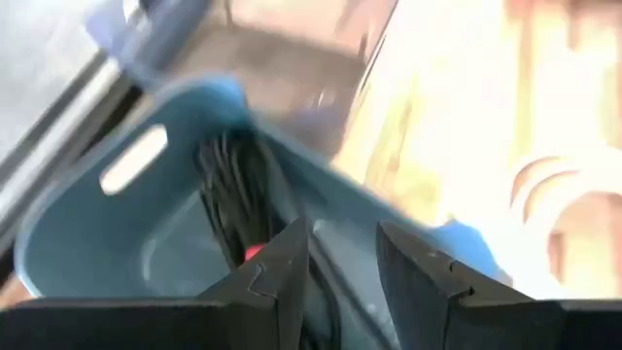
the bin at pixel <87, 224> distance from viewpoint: 0.181 m.
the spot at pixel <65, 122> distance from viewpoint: 0.286 m.
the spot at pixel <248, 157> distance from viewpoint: 0.216 m.
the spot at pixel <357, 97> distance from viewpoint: 0.283 m.
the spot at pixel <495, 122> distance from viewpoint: 0.267 m.
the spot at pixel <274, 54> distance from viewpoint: 0.310 m.
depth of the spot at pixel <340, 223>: 0.236 m.
